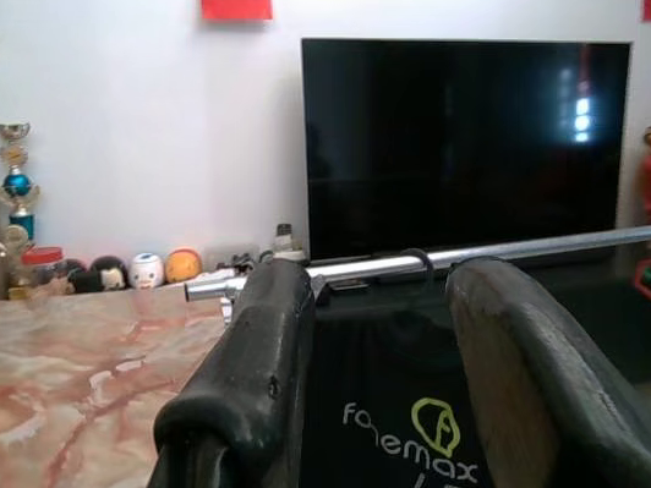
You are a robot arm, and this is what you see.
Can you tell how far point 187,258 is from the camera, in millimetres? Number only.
1343

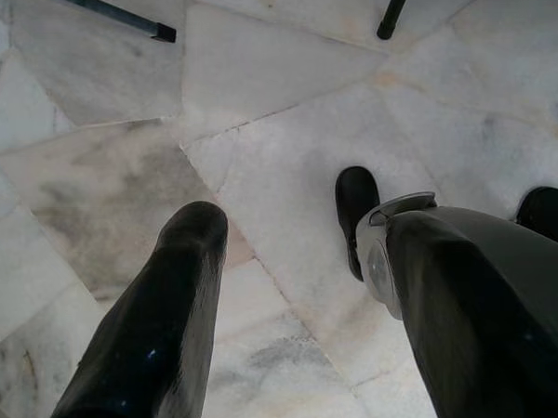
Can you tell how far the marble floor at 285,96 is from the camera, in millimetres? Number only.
621

